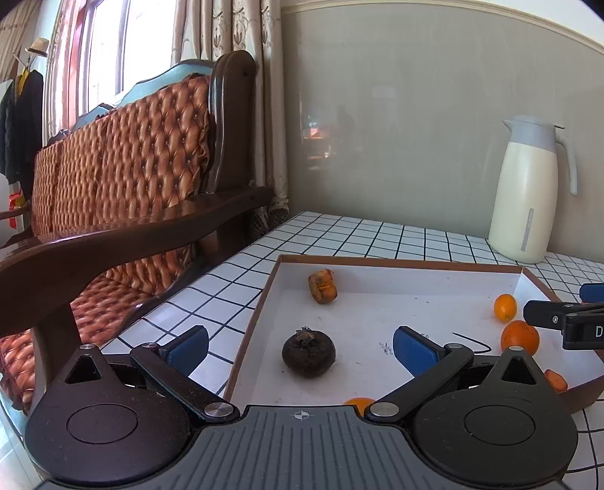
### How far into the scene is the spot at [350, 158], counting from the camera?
Approximately 619 millimeters.

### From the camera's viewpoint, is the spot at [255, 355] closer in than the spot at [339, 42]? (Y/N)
Y.

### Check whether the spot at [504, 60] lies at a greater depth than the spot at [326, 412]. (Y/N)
Y.

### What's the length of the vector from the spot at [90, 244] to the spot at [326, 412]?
Approximately 315 millimeters.

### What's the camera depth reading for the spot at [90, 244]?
Approximately 253 millimeters.

